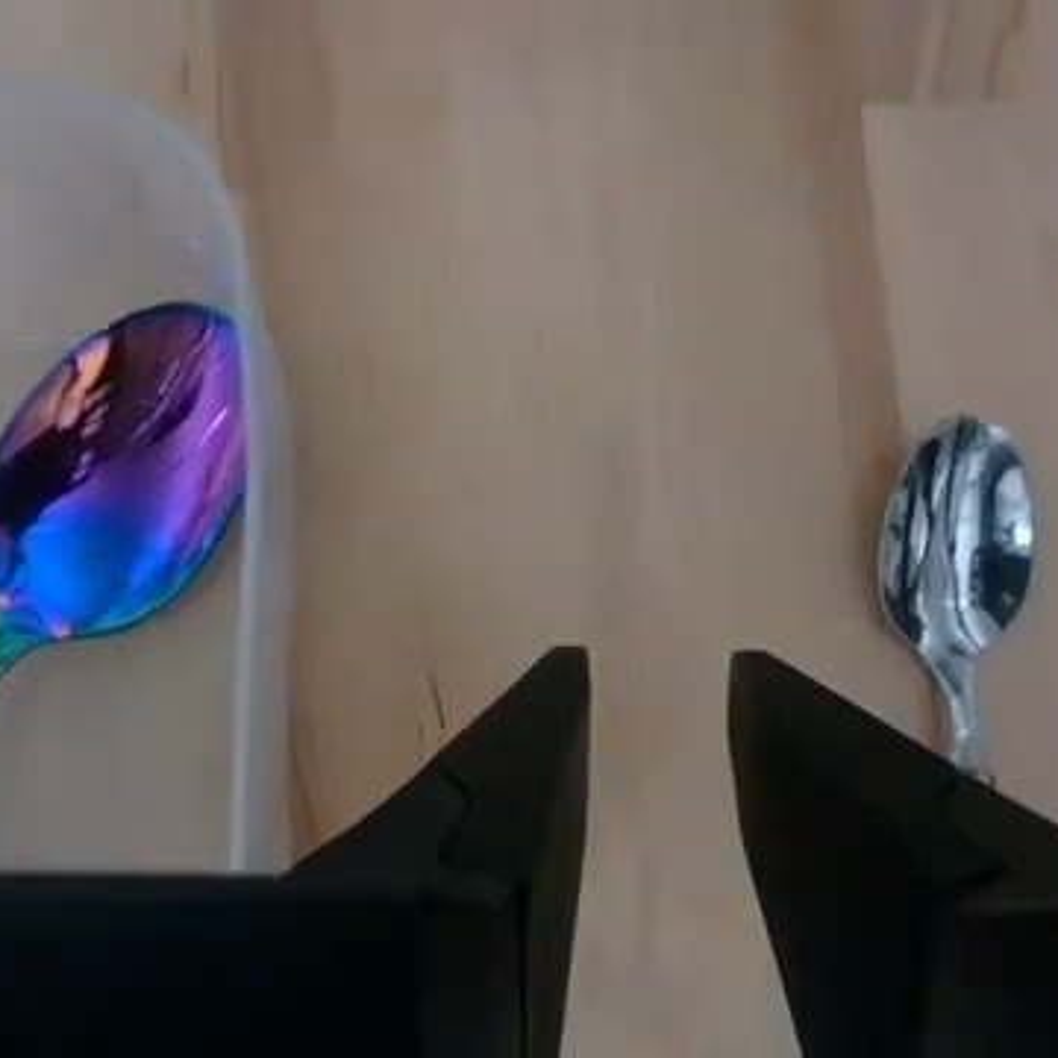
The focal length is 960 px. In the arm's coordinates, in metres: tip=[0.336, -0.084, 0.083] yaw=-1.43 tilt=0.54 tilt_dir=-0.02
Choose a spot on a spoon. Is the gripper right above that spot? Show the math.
Spoon: at (962, 527)
Spot straight below the gripper: (595, 712)
Gap right in the image ≈ 0.074 m
Gap up in the image ≈ 0.037 m
Image right, in the arm's axes = (cos(yaw), sin(yaw)) = (cos(-1.43), sin(-1.43)) = (0.140, -0.990)
Image up, in the arm's axes = (-sin(yaw), cos(yaw)) = (0.990, 0.140)
Move = gap right · image right + gap up · image up = 0.074 · (0.140, -0.990) + 0.037 · (0.990, 0.140) = (0.047, -0.068) m
Goal = tip + move = (0.336, -0.084) + (0.047, -0.068) = (0.383, -0.152) m
Distance to move = √(0.047² + (-0.068)²) = 0.083 m
Lined up (within 0.02 m)? 0.083 ≥ 0.02, so no
